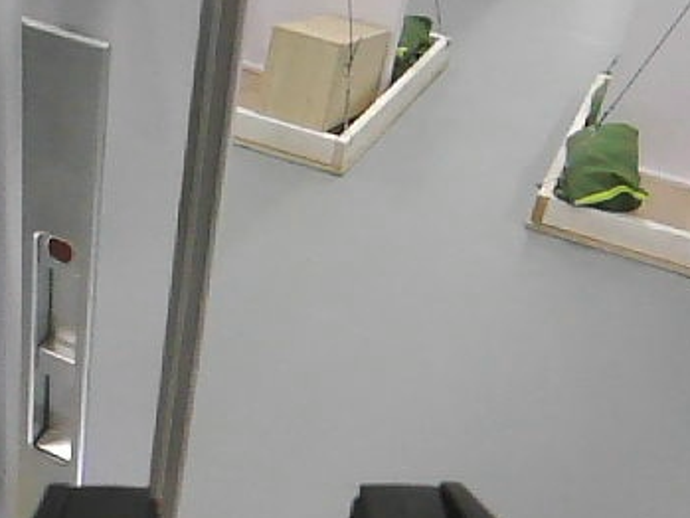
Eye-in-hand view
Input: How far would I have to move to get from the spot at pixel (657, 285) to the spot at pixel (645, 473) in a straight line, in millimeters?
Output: My estimate is 736 mm.
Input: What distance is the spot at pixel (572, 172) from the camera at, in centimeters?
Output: The spot at pixel (572, 172) sits about 255.4 cm away.
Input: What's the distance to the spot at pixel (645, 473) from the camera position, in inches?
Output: Maybe 70.4 in.
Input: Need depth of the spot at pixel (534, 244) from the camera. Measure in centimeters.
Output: Close to 250.3 cm.
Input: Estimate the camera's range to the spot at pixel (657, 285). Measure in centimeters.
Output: Its depth is about 241.9 cm.
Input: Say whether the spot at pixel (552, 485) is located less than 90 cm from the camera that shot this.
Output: No.
